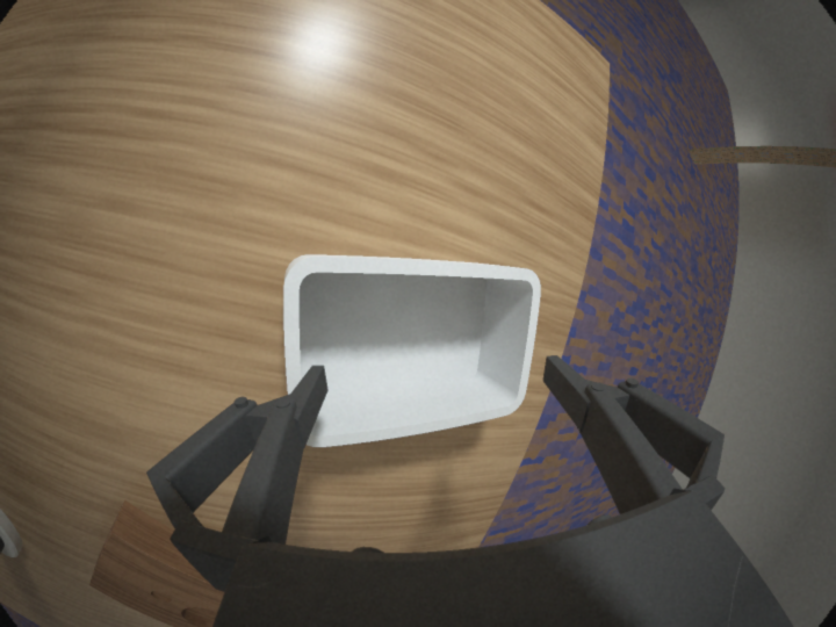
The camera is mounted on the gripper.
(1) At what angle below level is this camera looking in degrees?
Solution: 64
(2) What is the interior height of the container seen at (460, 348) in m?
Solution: 0.046
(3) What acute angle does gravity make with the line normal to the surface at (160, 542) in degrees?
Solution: 90
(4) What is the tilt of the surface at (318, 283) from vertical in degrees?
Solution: 90
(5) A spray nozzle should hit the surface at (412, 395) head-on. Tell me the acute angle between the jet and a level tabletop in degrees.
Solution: 0
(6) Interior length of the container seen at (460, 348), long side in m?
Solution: 0.124
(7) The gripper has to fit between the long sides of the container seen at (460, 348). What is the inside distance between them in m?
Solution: 0.076
